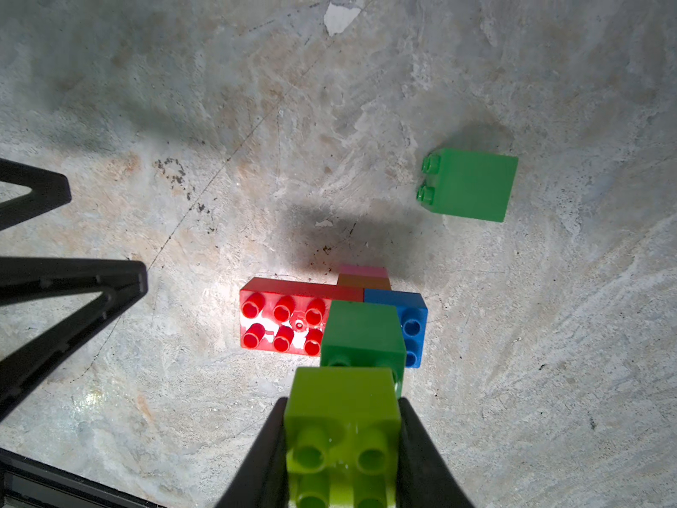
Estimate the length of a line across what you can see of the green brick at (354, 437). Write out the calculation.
Physical size ≈ 3.0 cm
Edges: (285, 437), (398, 437)
Size in pixels = 398 - 285 = 113 px
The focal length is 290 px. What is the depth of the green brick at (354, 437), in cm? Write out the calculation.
Depth = focal length × physical size / size in pixels = 290 × 3.0 / 113 = 7.7 cm
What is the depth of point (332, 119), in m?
0.179
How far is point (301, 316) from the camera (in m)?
0.145
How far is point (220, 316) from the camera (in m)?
0.215
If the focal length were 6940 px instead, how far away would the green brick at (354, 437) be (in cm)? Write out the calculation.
Depth = focal length × physical size / size in pixels = 6940 × 3.0 / 113 = 184.2 cm
